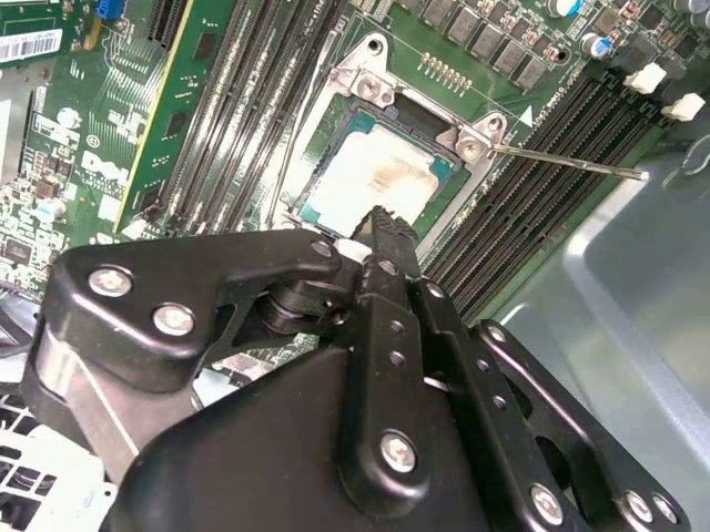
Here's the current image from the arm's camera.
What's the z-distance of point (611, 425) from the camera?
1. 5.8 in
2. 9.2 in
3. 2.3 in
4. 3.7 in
1. 5.8 in
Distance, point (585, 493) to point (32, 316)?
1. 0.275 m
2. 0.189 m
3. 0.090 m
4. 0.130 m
1. 0.275 m
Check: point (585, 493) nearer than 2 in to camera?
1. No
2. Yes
1. No
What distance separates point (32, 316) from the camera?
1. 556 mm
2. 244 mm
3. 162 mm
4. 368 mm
2. 244 mm
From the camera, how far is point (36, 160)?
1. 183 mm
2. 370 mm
1. 183 mm
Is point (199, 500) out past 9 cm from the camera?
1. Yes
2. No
2. No
